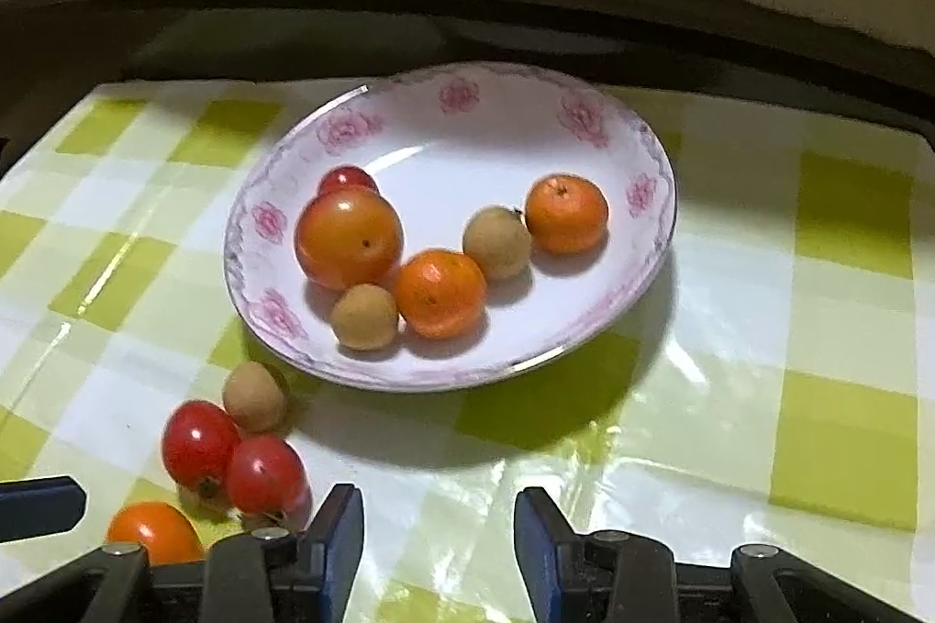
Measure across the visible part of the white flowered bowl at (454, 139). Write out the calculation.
Real size ≈ 17.9 cm
Edge pixels: (227, 283), (672, 172)
Size in the image = √((672 − 227)² + (283 − 172)²) = 459 px
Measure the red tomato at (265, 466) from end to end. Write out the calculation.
Real size ≈ 2.6 cm
Edge pixels: (264, 435), (267, 512)
Size in the image = √((267 − 264)² + (512 − 435)²) = 77 px
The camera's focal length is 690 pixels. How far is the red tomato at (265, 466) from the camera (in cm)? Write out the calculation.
Distance = focal length × real size ÷ size in the image = 690 × 2.6 ÷ 77 = 23.3 cm
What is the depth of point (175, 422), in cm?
23.1
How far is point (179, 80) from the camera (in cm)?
41.8
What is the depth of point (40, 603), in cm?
7.0
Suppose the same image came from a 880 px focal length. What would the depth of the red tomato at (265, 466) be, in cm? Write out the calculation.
Distance = focal length × real size ÷ size in the image = 880 × 2.6 ÷ 77 = 29.7 cm
